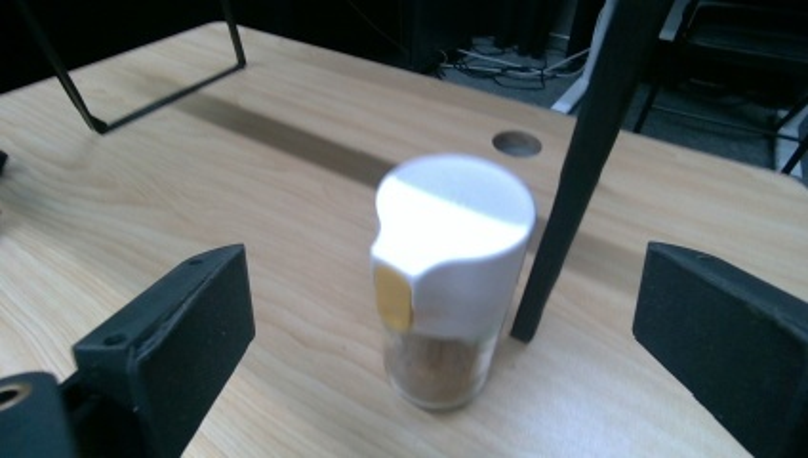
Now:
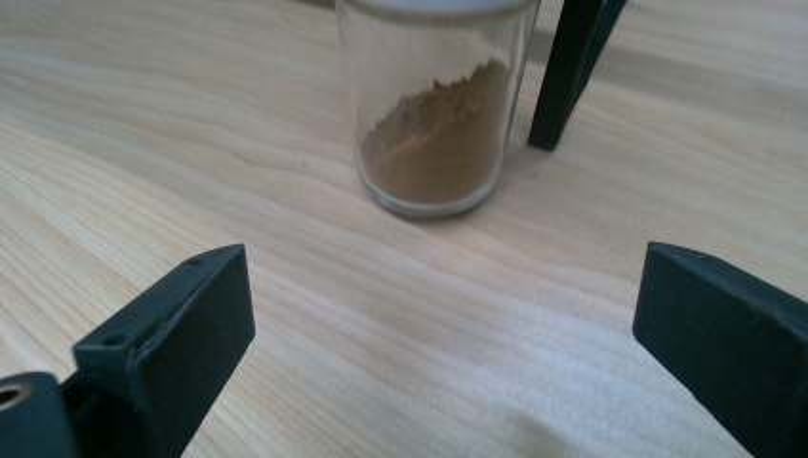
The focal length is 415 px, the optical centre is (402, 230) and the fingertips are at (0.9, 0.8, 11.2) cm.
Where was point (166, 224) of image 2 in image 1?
[244, 399]
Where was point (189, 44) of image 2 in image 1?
[253, 218]
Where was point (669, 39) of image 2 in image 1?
[628, 225]
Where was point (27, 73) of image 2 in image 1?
[133, 243]
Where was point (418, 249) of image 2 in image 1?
[426, 432]
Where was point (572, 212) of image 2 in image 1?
[539, 403]
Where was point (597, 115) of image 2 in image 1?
[564, 306]
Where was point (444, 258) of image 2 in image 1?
[445, 442]
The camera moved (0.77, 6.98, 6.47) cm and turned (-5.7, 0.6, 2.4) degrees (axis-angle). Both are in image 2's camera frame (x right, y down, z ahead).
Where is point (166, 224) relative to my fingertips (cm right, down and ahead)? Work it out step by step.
Match in image 1: (244, 399)
Lens distortion: small
Corrected for the turn = (244, 399) rotated by (5.7, -0.6, -2.4) degrees = (251, 359)
Disparity in y = 359 − 224 = 135 px
Pixels from centre = 359 − 230 = 129 px
Depth = (focal length × move down − pixels from centre × move ahead) ÷ disparity = (415 × 6.98 − 129 × 6.47) ÷ 135 = (2896.7 − 834.63) ÷ 135 = 2062.07 ÷ 135 = 15.3 cm
Right of the camera = (x − centre x) × depth ÷ focal length = (166 − 402) × 15.3 ÷ 415 = -8.7 cm
Down from the camera = (y − centre y) × depth ÷ focal length = (224 − 230) × 15.3 ÷ 415 = -0.2 cm
From the fingertips = (right, down, depth) − fingertips = (-8.7, -0.2, 15.3) − (0.9, 0.8, 11.2) = (-9.6, -1.0, 4.1) cm
Would the fingertips close on that exact spot? no
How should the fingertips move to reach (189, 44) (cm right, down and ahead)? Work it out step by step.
Match in image 1: (253, 218)
Lens distortion: small
Corrected for the turn = (253, 218) rotated by (5.7, -0.6, -2.4) degrees = (246, 183)
Disparity in y = 183 − 44 = 139 px
Pixels from centre = 183 − 230 = -47 px
Depth = (focal length × move down − pixels from centre × move ahead) ÷ disparity = (415 × 6.98 − (-47) × 6.47) ÷ 139 = (2896.7 − (-304.09)) ÷ 139 = 3200.79 ÷ 139 = 23.0 cm
Right of the camera = (x − centre x) × depth ÷ focal length = (189 − 402) × 23.0 ÷ 415 = -11.8 cm
Down from the camera = (y − centre y) × depth ÷ focal length = (44 − 230) × 23.0 ÷ 415 = -10.3 cm
From the fingertips = (right, down, depth) − fingertips = (-11.8, -10.3, 23.0) − (0.9, 0.8, 11.2) = (-12.7, -11.1, 11.8) cm
Would the fingertips close on that exact spot? no
